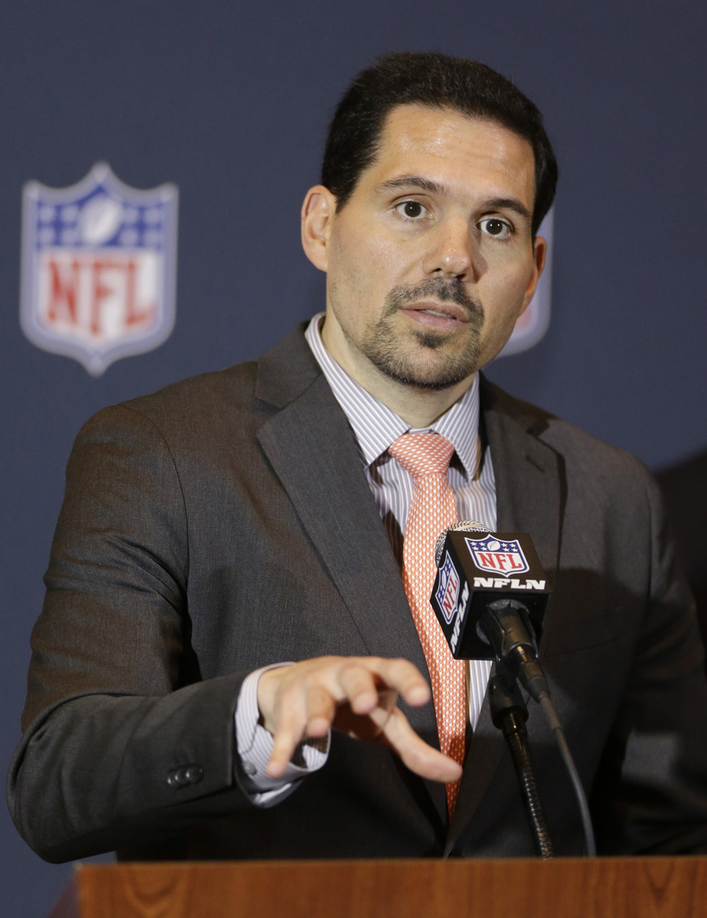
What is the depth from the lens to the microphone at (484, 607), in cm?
533.1
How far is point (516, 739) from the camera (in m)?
5.337
